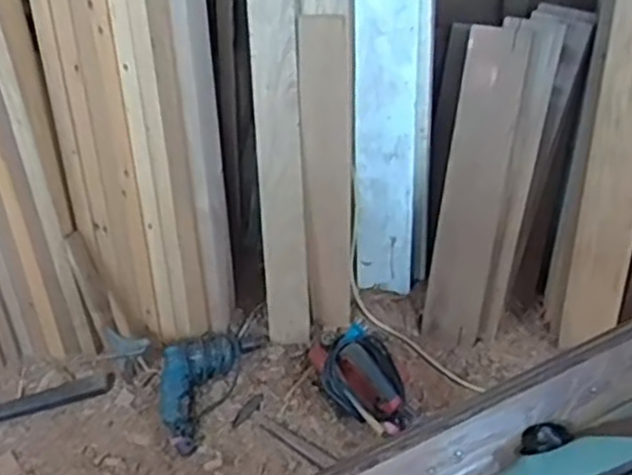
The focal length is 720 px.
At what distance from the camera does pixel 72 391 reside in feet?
5.29

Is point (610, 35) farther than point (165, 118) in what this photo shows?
No

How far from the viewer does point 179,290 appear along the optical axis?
1.60 m

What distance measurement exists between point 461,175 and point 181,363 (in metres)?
0.72

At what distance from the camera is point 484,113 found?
1.46 meters

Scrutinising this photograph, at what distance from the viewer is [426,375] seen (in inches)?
61.53

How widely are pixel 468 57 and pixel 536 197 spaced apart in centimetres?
32.9

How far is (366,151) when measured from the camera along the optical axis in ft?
5.06

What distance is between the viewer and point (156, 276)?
5.177ft

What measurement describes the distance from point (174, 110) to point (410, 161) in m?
0.51

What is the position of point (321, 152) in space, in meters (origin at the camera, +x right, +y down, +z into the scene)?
(0.010, -0.175, 1.487)

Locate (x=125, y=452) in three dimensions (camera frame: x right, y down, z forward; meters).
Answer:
(-0.397, 0.446, 1.506)

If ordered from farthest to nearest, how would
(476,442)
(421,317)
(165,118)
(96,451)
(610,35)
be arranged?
(421,317) → (96,451) → (165,118) → (610,35) → (476,442)

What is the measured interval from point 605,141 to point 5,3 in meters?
1.15

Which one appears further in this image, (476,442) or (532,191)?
(532,191)

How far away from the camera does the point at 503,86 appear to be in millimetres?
1425

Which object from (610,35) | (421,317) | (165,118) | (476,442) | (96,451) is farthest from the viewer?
(421,317)

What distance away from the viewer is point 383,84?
1.47 m

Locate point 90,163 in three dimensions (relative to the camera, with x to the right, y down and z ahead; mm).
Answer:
(-454, -148, 1436)

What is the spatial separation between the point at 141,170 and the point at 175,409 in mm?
503

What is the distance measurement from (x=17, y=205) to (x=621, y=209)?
1216 mm

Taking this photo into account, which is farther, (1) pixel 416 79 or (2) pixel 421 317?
(2) pixel 421 317

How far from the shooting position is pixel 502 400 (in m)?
0.43
